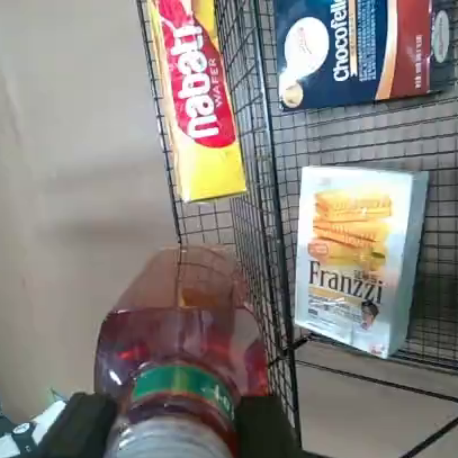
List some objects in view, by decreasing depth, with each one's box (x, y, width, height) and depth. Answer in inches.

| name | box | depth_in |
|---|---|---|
| white Franzzi biscuit box | [295, 167, 133, 191] | 14.0 |
| yellow wafer package | [147, 0, 99, 203] | 8.9 |

